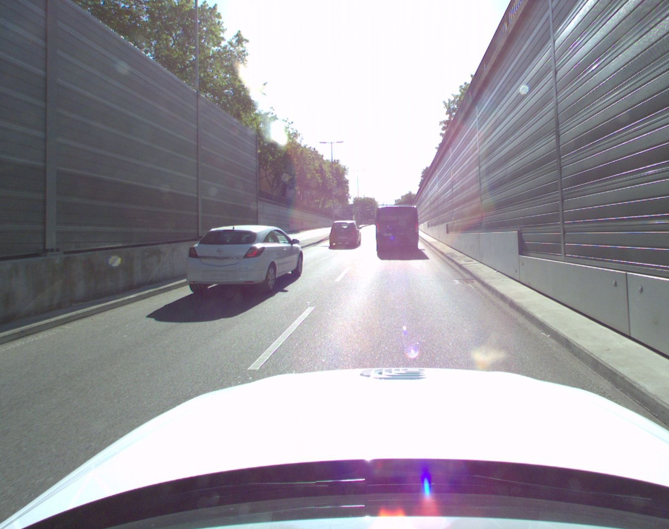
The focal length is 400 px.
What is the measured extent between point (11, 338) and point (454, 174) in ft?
49.8

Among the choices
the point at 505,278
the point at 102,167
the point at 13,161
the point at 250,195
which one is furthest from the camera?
the point at 250,195

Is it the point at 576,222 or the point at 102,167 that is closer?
the point at 576,222

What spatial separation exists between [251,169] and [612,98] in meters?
13.8

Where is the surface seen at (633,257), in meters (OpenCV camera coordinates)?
(3.33, -0.06, 4.05)

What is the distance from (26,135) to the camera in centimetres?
669

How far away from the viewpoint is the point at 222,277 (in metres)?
7.78

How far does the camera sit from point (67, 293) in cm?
745

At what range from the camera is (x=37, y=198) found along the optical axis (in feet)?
23.0

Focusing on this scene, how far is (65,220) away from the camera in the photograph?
7.52 metres

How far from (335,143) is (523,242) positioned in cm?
3130

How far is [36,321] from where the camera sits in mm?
6463

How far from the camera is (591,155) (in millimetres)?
4782

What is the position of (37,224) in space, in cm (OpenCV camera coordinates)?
(-463, -69, 699)

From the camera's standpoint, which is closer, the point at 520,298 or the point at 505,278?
the point at 520,298

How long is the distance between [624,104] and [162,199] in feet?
32.1

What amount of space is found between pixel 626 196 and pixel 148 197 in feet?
31.1

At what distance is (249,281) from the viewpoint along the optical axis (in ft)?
26.0

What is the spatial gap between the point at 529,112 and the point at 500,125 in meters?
2.09

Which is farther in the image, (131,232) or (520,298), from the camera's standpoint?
(131,232)

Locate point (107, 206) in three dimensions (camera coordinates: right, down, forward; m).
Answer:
(-4.39, -1.18, 8.47)

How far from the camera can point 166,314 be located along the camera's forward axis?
23.8 ft

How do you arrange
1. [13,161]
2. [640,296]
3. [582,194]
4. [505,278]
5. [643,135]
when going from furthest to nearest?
[505,278] → [13,161] → [582,194] → [640,296] → [643,135]
